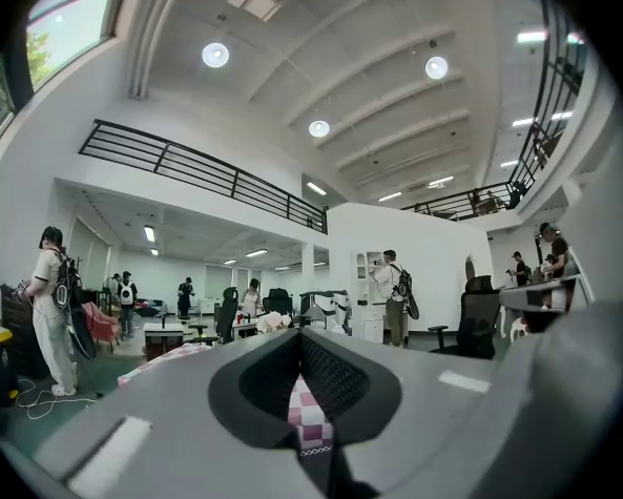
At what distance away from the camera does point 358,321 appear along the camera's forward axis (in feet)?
9.795

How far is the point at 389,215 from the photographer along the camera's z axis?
145.92 inches

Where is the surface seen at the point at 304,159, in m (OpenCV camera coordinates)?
(-0.211, -2.959, 4.780)

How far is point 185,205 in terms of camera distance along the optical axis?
2060mm

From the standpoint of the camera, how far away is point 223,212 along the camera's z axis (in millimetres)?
2575

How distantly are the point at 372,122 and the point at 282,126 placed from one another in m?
2.882

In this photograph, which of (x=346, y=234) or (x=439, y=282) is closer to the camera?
(x=439, y=282)

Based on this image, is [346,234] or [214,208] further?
[346,234]

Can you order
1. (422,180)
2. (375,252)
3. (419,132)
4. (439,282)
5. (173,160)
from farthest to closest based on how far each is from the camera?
(422,180) > (419,132) > (375,252) > (439,282) > (173,160)

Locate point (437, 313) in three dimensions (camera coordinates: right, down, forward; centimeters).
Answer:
(243.3, 120.4, 248.9)

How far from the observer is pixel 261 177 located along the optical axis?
11.615 feet

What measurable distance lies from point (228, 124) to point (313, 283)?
14.771ft

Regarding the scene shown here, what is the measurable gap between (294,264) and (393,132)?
5877mm

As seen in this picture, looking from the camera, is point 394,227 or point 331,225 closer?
point 394,227

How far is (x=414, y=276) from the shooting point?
294.2 centimetres

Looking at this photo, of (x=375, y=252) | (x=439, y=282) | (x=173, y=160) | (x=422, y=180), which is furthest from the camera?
(x=422, y=180)

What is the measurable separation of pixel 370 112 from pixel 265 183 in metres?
3.851

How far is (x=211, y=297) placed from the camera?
5.232m

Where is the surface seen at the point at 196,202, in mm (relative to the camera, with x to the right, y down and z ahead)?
(-1899, -808, 2217)

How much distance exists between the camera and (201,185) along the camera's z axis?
244.6 cm

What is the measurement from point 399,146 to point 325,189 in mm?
3185

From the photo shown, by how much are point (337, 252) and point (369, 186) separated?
4.265 m

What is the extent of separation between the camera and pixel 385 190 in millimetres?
6503
